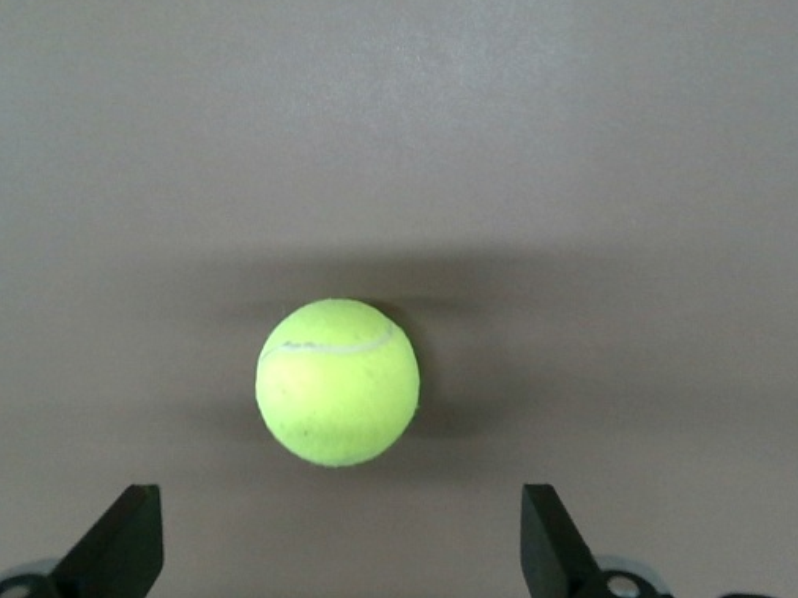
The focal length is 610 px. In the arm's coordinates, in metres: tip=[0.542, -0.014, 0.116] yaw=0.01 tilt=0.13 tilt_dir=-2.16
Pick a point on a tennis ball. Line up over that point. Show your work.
Tennis ball: at (339, 379)
Spot straight below the gripper: (369, 383)
Offset right in the picture ≈ -0.012 m
Offset up in the picture ≈ 0.002 m
Picture right, in the arm's axes = (cos(yaw), sin(yaw)) = (cos(0.01), sin(0.01)) = (1.000, 0.010)
Picture up, in the arm's axes = (-sin(yaw), cos(yaw)) = (-0.010, 1.000)
Move = offset right * picture right + offset up * picture up = -0.012 * (1.000, 0.010) + 0.002 * (-0.010, 1.000) = (-0.012, 0.002) m
Target = tip + move = (0.542, -0.014) + (-0.012, 0.002) = (0.530, -0.012) m
Distance to move = sqrt((-0.012)^2 + 0.002^2) = 0.012 m
Lined up before the move (within 0.02 m)? 0.012 < 0.02, so yes
